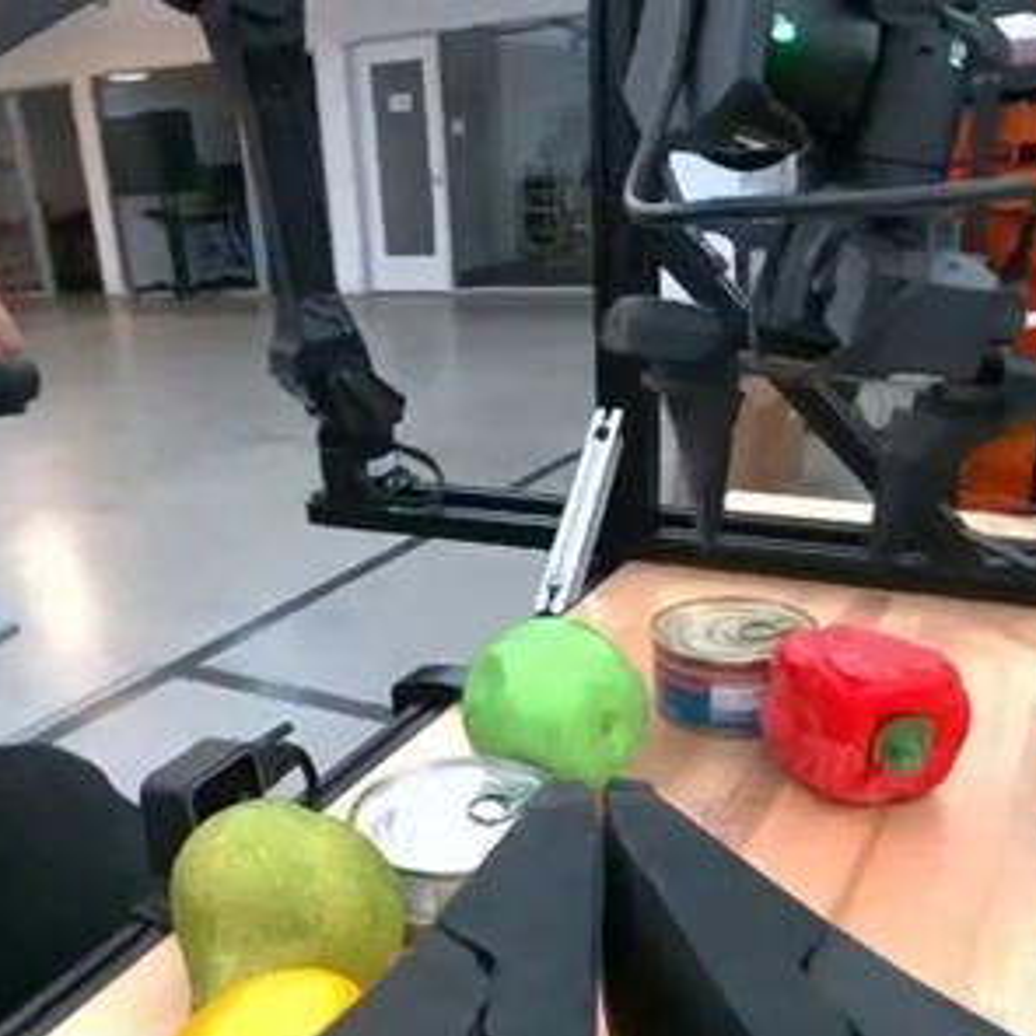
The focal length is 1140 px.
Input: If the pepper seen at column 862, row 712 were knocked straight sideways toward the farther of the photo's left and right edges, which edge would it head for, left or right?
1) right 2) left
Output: 2)
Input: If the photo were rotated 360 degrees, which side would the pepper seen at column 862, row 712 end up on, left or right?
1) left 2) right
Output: 2)
